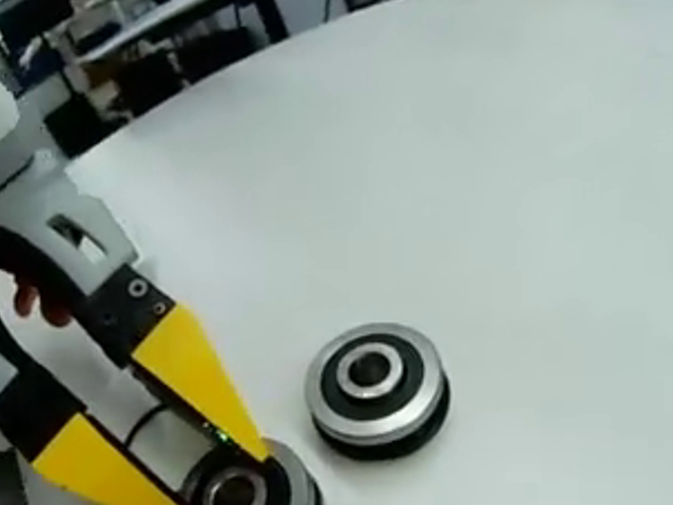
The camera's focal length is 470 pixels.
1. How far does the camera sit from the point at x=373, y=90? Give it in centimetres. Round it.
Estimated at 37 centimeters.
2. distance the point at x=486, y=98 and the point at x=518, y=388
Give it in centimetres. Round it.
Just about 23 centimeters.
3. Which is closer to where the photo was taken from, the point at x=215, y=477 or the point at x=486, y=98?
Pretty sure it's the point at x=215, y=477.
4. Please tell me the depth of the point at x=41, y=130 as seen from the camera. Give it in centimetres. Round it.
307 centimeters.
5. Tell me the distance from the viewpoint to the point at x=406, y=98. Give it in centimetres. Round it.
The camera is 34 centimeters from the point at x=406, y=98.
